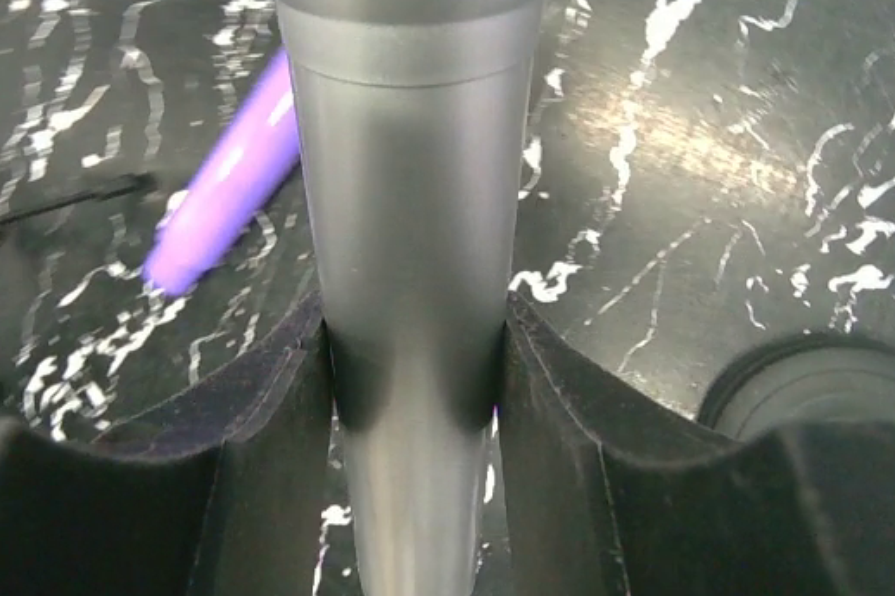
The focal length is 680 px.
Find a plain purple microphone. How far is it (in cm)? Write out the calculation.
Position in the image: (256, 152)
Edge pixels: (206, 160), (267, 200)
Apparent size = √((267 − 206)² + (200 − 160)²) = 73 px
Real size ≈ 3.2 cm
Depth = focal length × real size ÷ apparent size = 680 × 3.2 ÷ 73 = 29.8 cm
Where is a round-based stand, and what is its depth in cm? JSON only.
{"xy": [812, 377], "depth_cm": 27.6}
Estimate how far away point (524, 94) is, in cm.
9.4
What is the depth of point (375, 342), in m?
0.111
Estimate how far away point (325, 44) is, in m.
0.081
